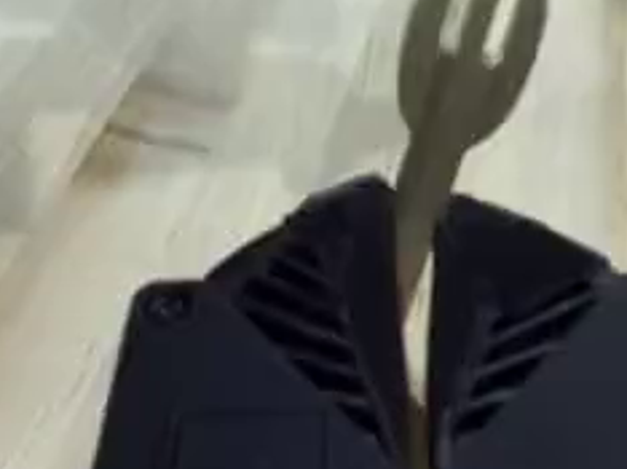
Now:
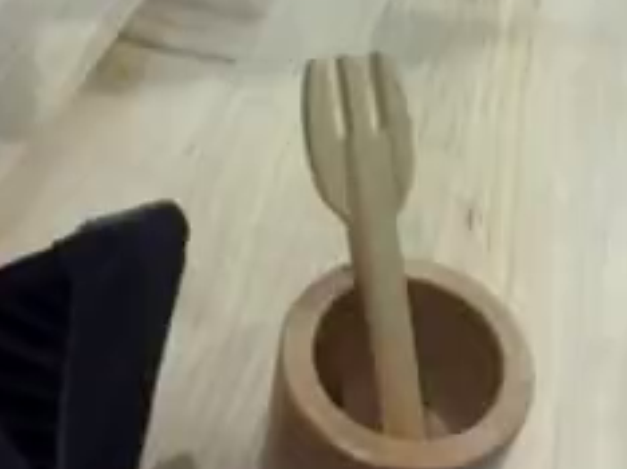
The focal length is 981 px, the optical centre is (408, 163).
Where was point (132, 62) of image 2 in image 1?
[117, 153]
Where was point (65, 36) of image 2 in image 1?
[57, 127]
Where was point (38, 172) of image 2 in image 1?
[36, 262]
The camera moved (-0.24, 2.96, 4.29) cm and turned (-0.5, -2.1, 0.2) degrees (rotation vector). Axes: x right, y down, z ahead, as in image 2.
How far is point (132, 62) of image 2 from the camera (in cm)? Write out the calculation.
Same point in image 1: (117, 153)
Lens distortion: small
Without the rotation = (117, 153) rotated by (0.5, 2.1, -0.2) degrees = (156, 146)
Shift in y = 146 - 62 = 84 px
Pixels from centre = 146 - 163 = -17 px
Depth = (focal length · move down - pixels from centre · move ahead) / shift = (981 · 2.96 - (-17) · 4.29) / 84 = (2903.76 - (-72.93)) / 84 = 2976.69 / 84 = 35.4 cm
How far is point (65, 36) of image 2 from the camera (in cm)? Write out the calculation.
Same point in image 1: (57, 127)
Lens distortion: small
Without the rotation = (57, 127) rotated by (0.5, 2.1, -0.2) degrees = (97, 120)
Shift in y = 120 - 36 = 84 px
Pixels from centre = 120 - 163 = -43 px
Depth = (focal length · move down - pixels from centre · move ahead) / shift = (981 · 2.96 - (-43) · 4.29) / 84 = (2903.76 - (-184.47)) / 84 = 3088.23 / 84 = 36.8 cm
